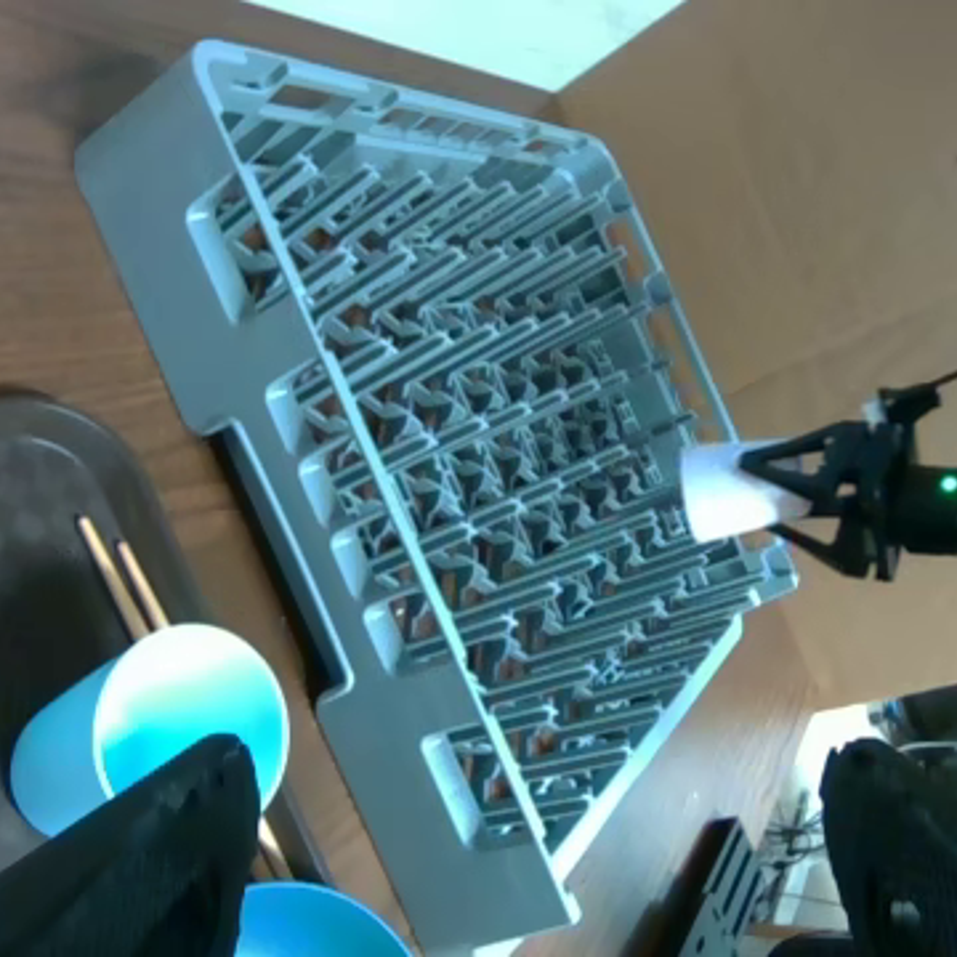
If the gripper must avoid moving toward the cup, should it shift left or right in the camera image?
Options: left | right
right
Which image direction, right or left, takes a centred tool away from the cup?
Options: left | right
right
